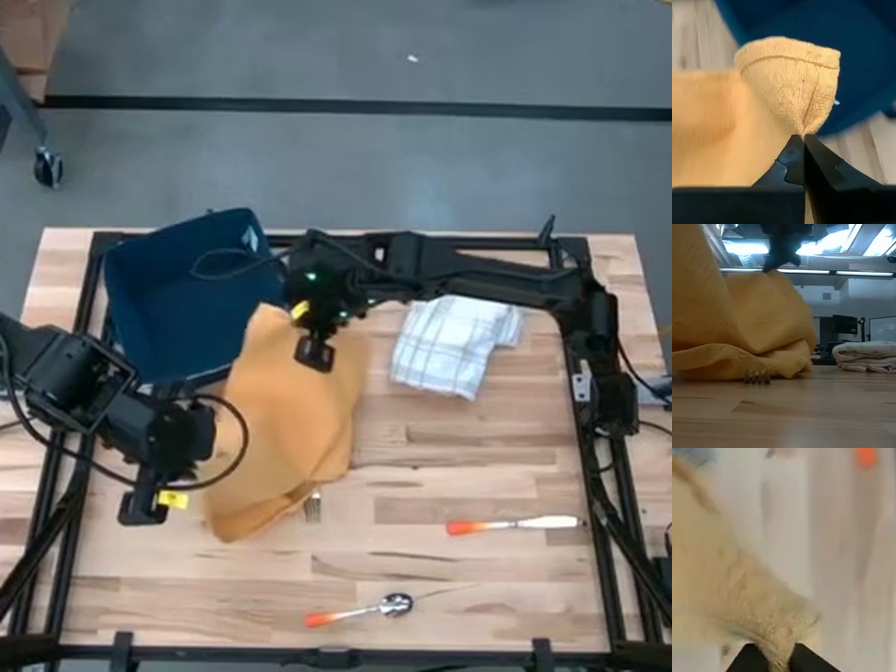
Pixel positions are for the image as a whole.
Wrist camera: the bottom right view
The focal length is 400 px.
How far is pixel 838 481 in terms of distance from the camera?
0.402m

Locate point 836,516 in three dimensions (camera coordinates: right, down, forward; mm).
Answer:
(48, -40, 399)

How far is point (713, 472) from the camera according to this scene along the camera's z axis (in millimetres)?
366

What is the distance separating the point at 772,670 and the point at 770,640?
0.012m

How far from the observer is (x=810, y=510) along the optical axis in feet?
1.284

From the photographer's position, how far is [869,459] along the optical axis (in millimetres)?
414

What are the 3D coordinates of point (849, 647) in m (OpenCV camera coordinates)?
(0.061, 0.084, 0.391)

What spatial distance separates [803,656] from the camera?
95 millimetres

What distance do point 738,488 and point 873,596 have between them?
0.165 metres

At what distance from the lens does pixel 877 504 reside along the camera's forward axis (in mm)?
413

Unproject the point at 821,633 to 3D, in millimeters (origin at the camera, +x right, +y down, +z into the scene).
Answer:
(34, 70, 384)

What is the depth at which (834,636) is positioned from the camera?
1.270ft

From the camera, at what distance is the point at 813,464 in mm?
396

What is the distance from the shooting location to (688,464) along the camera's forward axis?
35.4 cm

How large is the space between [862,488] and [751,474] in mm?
111

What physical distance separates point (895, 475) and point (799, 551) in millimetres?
125
